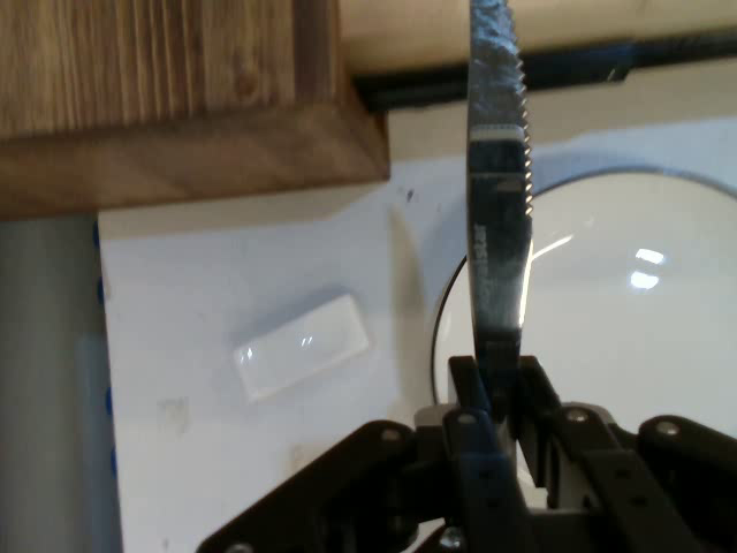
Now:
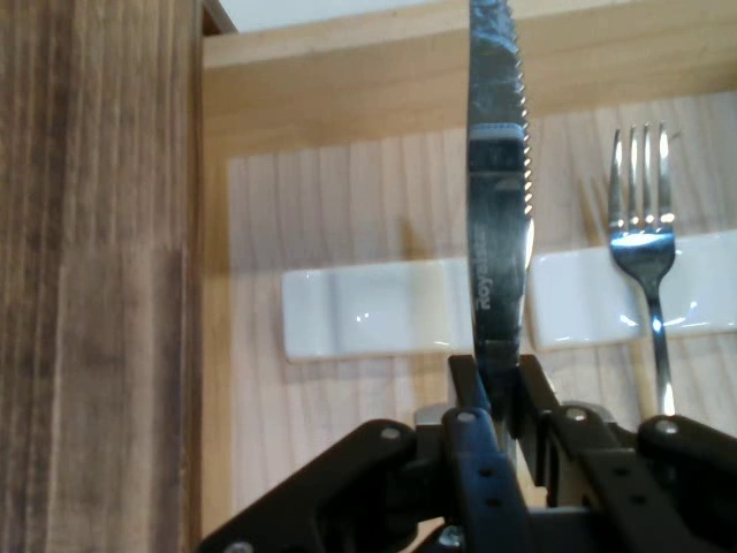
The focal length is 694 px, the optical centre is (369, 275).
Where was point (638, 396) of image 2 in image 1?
out of view
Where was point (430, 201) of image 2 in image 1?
out of view
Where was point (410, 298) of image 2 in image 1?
out of view
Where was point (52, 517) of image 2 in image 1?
out of view
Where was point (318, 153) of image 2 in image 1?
out of view
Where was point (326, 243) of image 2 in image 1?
out of view
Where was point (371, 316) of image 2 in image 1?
out of view
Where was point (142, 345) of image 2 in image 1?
out of view
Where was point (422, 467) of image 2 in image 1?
moved
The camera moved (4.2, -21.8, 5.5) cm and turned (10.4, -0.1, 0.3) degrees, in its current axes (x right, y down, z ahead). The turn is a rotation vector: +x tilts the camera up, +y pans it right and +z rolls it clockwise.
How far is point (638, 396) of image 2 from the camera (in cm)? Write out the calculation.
Match in image 1: out of view, so can't triangulate
Depth by eye ≈ 31.9 cm
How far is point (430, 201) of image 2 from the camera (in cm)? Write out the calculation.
Match in image 1: out of view, so can't triangulate
Depth by eye ≈ 36.0 cm
